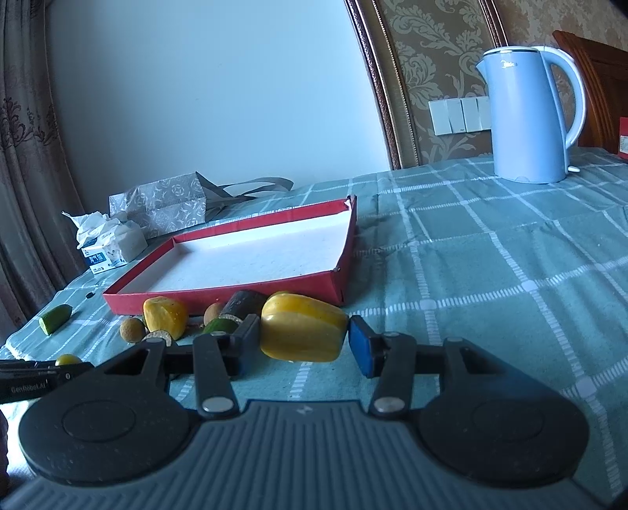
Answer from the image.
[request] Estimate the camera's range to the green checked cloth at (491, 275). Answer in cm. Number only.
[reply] 21.1
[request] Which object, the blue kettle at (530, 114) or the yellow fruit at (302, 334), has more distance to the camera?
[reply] blue kettle
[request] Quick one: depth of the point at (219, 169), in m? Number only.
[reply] 0.866
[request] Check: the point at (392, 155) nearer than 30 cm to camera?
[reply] No
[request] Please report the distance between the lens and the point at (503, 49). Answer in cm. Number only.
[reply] 29.8
